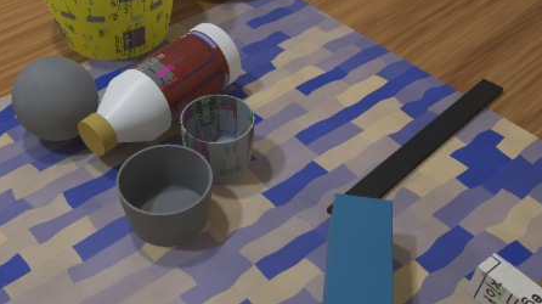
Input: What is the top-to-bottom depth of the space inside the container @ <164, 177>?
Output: 0.037 meters
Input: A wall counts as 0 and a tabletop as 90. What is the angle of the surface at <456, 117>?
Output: 89°
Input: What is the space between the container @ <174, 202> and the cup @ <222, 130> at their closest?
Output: 0.004 meters
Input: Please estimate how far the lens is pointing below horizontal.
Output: 45°
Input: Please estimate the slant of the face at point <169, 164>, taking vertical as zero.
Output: 6°
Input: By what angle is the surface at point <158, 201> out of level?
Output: 0°
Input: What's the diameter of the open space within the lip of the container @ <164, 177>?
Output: 0.061 meters
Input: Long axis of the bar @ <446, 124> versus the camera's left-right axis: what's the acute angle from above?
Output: 46°
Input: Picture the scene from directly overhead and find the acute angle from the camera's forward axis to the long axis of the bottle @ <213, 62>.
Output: 36°
